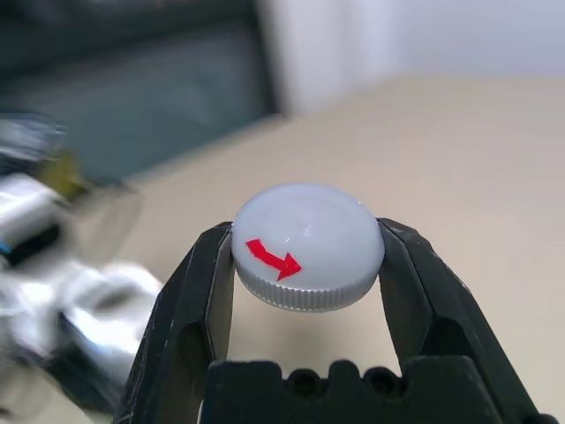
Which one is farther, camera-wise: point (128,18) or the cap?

Point (128,18).

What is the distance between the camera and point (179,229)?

Around 59.8cm.

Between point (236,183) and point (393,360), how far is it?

Around 48.8cm.

